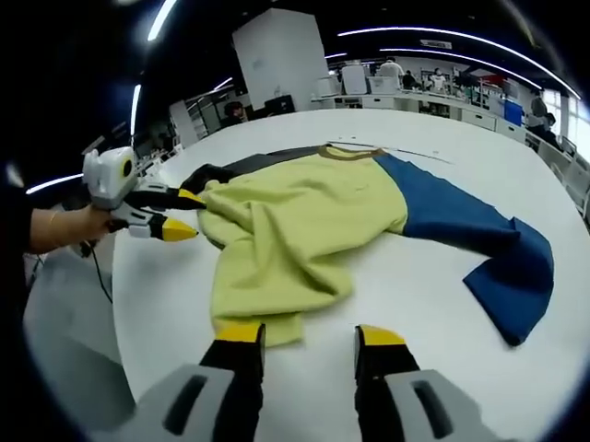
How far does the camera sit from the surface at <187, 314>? I'd say 6.1 inches.
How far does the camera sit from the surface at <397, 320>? I'd say 4.7 inches.
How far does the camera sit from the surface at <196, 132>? I'd say 185.5 inches.
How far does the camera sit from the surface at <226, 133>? I'd say 46.0 inches.
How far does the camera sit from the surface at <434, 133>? I'd say 16.2 inches.
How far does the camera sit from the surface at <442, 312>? I'd say 4.4 inches.
